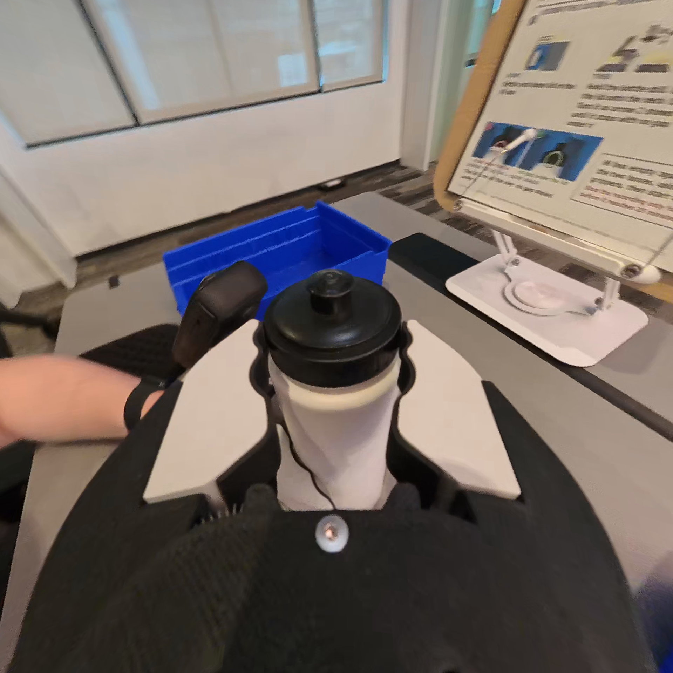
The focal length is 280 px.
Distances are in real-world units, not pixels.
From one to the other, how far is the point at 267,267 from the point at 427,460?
20.23 inches

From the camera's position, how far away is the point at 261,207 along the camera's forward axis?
2793 millimetres

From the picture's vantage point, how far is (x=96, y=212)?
2.20 meters

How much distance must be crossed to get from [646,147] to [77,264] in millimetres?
3144

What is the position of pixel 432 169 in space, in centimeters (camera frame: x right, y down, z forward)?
(106.2, -184.4, 311.8)

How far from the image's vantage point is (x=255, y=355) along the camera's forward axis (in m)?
0.10

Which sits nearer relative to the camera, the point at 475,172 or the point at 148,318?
the point at 475,172

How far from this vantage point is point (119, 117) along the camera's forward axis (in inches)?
79.33

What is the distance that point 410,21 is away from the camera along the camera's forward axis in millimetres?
2524

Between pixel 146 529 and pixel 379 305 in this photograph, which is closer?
pixel 146 529

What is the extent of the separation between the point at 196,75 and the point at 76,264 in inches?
68.08

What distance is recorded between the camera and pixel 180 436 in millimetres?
72

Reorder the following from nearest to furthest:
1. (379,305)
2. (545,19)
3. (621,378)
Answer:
(379,305) < (545,19) < (621,378)

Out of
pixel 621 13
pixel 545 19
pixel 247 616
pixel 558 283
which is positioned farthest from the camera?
pixel 558 283

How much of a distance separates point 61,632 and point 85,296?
71.3 cm

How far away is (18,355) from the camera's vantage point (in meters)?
1.58

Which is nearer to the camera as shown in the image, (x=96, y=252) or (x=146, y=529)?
(x=146, y=529)

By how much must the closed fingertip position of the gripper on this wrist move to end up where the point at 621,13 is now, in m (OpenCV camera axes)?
(0.240, -0.264, 0.091)

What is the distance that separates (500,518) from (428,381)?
0.134 feet

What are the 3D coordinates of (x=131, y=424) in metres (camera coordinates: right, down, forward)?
(-0.195, 0.084, 0.269)

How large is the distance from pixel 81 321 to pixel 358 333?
0.61 m

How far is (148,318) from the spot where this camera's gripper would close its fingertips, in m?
0.48

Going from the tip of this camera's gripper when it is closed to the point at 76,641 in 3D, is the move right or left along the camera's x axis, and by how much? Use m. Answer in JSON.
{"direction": "left", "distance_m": 0.036}

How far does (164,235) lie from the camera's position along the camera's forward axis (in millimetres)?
2519

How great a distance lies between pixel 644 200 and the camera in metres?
0.24

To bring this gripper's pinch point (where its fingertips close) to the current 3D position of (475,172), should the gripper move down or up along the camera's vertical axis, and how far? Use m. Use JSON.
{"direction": "up", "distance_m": 0.198}

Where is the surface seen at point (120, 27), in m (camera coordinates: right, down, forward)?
(-1.386, -1.980, 1.811)
